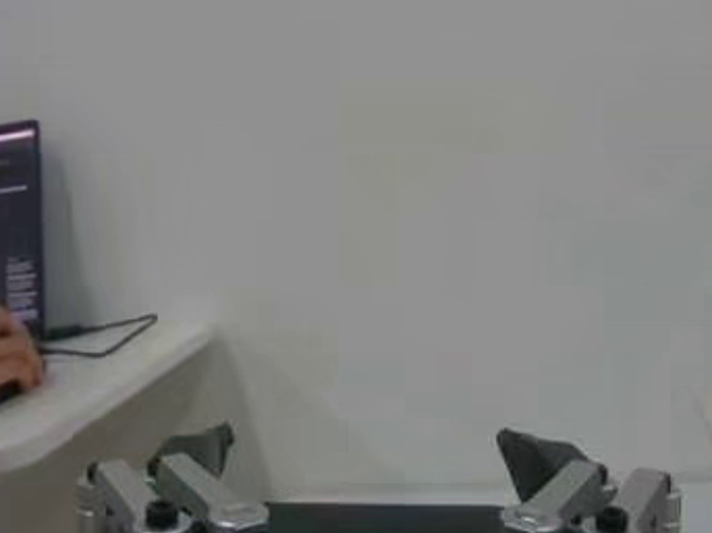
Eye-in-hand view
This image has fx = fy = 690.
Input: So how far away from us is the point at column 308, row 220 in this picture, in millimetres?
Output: 748 mm
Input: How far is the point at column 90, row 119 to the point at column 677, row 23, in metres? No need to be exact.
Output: 0.63 m
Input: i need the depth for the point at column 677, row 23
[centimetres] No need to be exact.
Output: 66 cm
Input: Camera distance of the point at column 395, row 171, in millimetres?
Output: 724 mm
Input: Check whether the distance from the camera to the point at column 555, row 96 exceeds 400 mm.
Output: Yep
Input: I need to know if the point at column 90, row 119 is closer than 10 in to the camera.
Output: Nope
